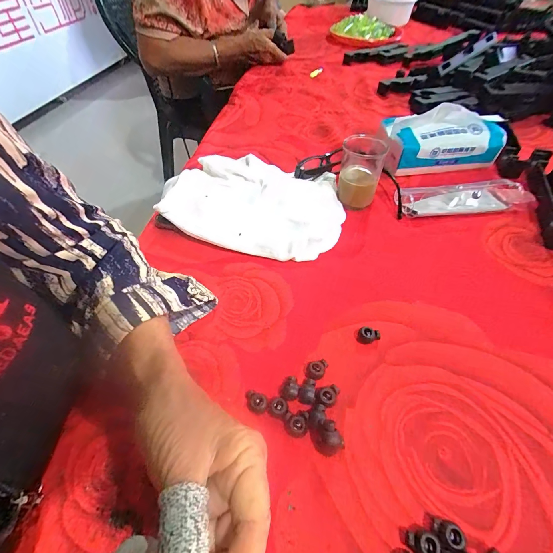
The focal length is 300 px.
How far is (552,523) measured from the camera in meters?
0.193

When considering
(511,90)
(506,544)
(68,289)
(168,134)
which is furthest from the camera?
(168,134)

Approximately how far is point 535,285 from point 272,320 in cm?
27.6

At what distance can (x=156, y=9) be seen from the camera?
639 millimetres

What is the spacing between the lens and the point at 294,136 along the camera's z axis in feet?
1.766

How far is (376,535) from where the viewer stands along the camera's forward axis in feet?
0.633

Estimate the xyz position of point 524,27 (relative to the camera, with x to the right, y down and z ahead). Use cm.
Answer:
(71.0, -71.4, 85.9)

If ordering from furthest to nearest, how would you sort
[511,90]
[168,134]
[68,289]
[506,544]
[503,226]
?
[168,134] > [511,90] > [503,226] > [68,289] > [506,544]

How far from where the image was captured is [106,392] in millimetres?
247

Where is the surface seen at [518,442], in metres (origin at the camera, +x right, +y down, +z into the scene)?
(0.180, 0.124, 0.222)

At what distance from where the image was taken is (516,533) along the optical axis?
0.190 m

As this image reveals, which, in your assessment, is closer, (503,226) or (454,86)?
(503,226)

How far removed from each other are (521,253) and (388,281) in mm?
161

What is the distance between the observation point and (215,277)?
33.1cm

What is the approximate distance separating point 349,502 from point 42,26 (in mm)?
2263

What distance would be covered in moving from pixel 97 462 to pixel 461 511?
0.829 ft

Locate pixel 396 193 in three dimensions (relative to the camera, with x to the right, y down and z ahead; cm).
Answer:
(16.3, -11.3, 40.7)

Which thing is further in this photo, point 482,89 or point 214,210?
point 482,89

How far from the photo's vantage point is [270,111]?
2.002 ft

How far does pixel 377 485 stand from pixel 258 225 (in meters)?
0.264

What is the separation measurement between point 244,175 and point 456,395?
35.4cm

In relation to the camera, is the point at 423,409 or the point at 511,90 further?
the point at 511,90

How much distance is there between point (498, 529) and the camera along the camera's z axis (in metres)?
0.191
